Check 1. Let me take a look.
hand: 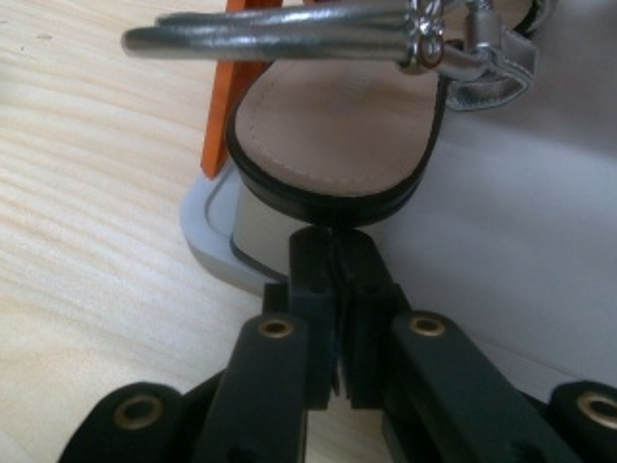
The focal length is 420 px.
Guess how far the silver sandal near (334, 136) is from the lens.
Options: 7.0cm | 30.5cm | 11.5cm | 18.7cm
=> 11.5cm
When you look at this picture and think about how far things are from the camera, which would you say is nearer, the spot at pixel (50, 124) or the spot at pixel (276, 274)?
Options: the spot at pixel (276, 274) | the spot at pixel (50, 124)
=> the spot at pixel (276, 274)
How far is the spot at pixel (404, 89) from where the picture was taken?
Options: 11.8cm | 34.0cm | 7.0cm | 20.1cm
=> 11.8cm
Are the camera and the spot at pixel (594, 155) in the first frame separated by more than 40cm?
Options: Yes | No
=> No
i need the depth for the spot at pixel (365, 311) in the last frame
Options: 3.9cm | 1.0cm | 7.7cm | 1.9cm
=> 7.7cm
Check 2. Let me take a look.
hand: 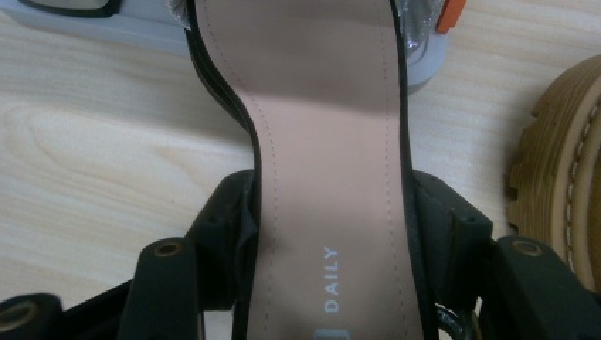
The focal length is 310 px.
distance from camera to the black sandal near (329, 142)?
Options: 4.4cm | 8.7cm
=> 8.7cm
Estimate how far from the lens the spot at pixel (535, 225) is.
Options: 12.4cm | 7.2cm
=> 12.4cm
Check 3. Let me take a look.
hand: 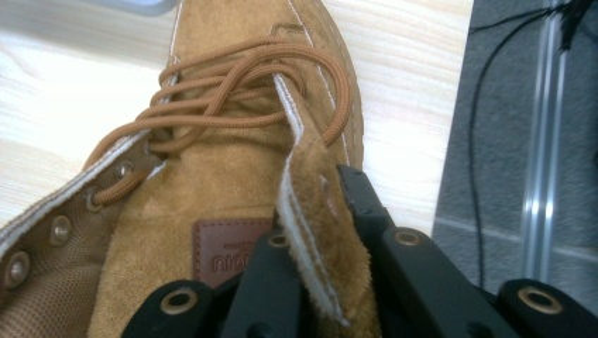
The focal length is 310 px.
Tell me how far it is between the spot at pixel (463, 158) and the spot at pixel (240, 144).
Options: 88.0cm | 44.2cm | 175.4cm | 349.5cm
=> 88.0cm
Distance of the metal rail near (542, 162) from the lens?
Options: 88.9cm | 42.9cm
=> 88.9cm
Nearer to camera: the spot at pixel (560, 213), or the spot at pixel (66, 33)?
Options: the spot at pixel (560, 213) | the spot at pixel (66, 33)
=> the spot at pixel (66, 33)
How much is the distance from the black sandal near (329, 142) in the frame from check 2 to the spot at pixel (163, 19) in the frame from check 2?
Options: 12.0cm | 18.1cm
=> 12.0cm
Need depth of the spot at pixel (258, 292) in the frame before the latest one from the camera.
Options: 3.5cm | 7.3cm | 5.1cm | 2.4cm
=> 7.3cm
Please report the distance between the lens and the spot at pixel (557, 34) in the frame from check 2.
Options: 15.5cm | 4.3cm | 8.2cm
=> 15.5cm
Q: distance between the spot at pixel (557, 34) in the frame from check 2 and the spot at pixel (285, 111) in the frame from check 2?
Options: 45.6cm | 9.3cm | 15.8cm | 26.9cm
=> 15.8cm
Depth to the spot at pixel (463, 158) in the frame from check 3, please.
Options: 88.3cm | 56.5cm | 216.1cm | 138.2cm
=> 88.3cm
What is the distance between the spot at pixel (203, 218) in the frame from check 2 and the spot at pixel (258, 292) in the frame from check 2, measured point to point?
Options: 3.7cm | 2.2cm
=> 2.2cm
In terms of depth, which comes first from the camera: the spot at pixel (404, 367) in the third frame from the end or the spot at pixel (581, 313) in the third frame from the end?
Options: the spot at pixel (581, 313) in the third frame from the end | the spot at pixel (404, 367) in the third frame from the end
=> the spot at pixel (404, 367) in the third frame from the end
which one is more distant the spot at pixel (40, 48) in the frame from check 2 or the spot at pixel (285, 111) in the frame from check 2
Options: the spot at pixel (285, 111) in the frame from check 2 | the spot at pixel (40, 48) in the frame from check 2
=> the spot at pixel (40, 48) in the frame from check 2
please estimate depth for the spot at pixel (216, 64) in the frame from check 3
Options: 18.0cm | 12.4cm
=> 18.0cm
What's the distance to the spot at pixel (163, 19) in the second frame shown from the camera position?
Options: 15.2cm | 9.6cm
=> 15.2cm
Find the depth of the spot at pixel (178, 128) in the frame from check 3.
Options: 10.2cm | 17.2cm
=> 17.2cm
